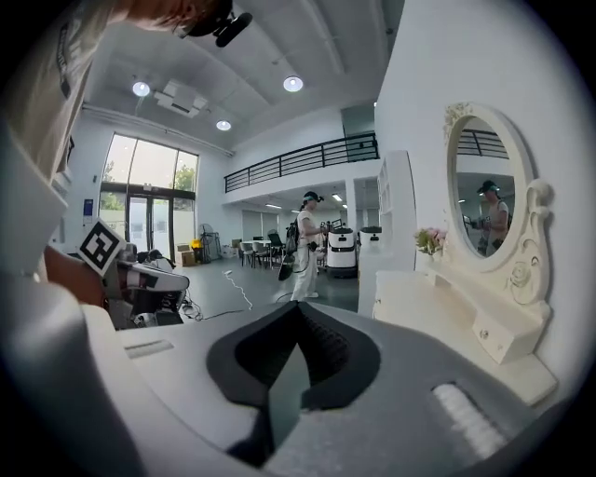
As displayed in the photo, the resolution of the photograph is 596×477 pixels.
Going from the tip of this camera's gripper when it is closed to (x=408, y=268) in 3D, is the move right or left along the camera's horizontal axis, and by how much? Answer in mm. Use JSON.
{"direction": "right", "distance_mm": 1150}

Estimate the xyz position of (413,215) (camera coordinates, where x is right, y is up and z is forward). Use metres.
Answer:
(1.162, 0.184, 1.183)

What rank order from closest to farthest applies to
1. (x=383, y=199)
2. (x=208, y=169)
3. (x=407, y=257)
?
(x=407, y=257), (x=383, y=199), (x=208, y=169)

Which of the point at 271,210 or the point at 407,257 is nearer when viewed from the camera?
the point at 407,257

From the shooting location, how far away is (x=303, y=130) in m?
4.058

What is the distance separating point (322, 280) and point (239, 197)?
4379 millimetres

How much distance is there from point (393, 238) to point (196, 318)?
2.538 meters

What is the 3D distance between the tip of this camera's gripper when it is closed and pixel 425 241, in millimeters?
1044

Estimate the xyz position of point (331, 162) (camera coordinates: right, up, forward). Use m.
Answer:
(0.965, 2.070, 3.770)

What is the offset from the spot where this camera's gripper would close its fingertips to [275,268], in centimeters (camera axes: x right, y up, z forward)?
(-62.1, -91.7, 371.7)

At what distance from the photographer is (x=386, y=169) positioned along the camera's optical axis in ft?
4.466

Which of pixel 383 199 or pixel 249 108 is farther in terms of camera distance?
pixel 249 108

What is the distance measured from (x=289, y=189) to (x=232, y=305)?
11.720 feet

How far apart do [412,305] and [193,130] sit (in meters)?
6.949

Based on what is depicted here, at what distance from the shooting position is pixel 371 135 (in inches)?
125.09

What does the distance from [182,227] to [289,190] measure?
13.132 ft

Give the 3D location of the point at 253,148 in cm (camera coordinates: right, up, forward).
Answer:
(-173.5, 337.3, 493.6)

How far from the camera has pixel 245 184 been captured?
202.42 inches

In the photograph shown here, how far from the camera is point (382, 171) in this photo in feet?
5.519

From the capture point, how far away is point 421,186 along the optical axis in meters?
0.963

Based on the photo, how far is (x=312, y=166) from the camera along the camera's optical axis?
4015mm

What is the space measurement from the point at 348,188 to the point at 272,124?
3.707 meters

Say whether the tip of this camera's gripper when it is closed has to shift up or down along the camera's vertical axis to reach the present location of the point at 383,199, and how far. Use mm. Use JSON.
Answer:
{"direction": "up", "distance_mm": 546}

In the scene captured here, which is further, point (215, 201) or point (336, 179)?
point (215, 201)

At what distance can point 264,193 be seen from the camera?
4.735 meters

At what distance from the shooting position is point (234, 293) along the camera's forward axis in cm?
224.4

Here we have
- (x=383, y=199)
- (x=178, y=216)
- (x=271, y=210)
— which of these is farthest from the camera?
(x=271, y=210)
